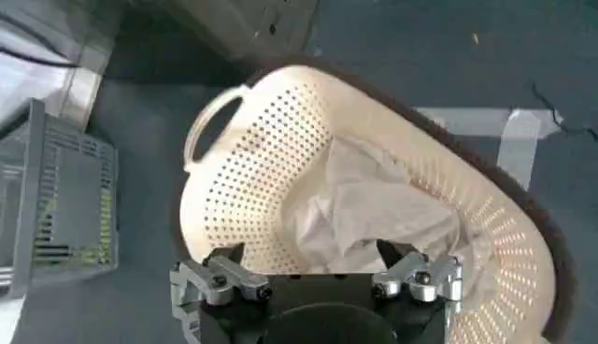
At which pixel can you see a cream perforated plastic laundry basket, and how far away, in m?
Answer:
(x=281, y=159), 0.48 metres
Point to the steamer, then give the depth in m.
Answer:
I'd need a view that shows the steamer, and this one doesn't.
